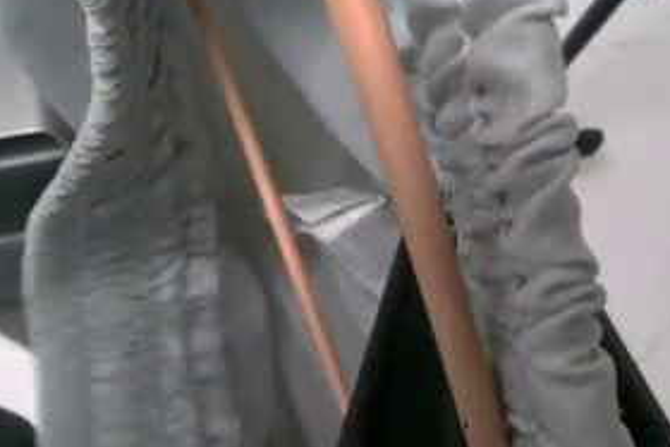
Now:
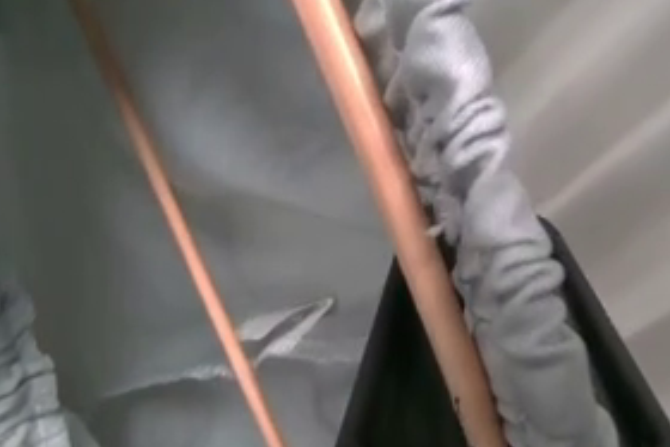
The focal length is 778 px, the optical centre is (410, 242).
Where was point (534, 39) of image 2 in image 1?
out of view
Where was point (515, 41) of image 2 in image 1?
out of view
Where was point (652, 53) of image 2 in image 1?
out of view
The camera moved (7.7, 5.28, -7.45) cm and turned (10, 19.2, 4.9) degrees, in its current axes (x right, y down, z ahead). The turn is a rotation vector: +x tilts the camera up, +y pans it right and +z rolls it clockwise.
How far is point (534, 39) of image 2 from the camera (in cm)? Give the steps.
Match in image 1: out of view, so can't triangulate
Depth ≈ 136.6 cm
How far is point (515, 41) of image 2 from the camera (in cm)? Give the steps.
Match in image 1: out of view, so can't triangulate
Depth ≈ 140.0 cm
